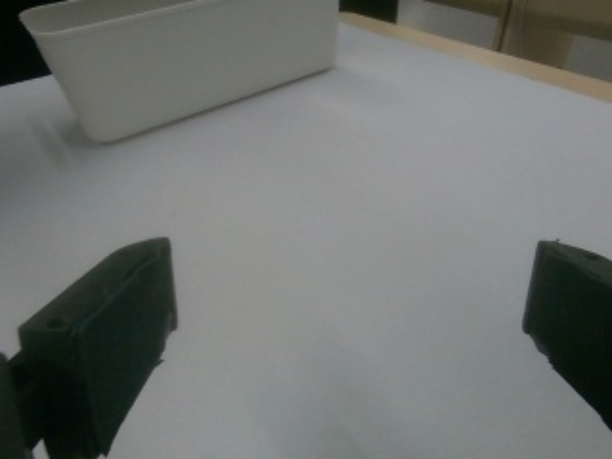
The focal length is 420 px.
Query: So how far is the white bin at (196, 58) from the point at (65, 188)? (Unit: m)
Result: About 0.154 metres.
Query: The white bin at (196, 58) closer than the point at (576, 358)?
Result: No.
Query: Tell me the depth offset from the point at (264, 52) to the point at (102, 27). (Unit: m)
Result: About -0.083 metres.
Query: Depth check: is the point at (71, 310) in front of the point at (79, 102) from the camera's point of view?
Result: Yes.
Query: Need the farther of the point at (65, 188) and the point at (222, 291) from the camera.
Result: The point at (65, 188).
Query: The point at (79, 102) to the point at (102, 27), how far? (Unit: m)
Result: About 0.063 metres.
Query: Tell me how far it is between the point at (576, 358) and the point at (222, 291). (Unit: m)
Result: About 0.185 metres.
